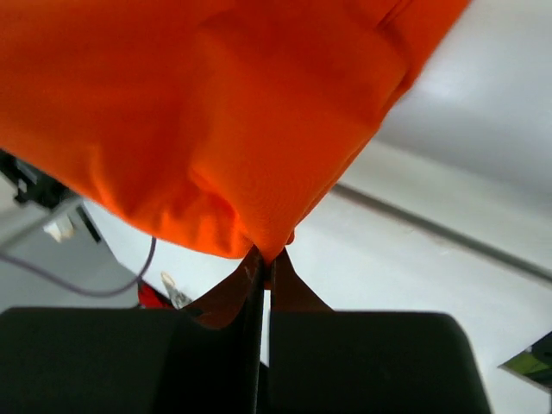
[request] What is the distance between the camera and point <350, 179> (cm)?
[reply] about 29 cm
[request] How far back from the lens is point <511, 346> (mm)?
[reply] about 300 mm
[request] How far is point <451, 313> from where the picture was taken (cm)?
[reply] about 32 cm
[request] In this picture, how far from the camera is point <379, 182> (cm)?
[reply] about 28 cm
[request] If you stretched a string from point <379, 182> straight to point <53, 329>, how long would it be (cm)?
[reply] about 27 cm
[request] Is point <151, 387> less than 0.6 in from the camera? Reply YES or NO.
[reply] NO
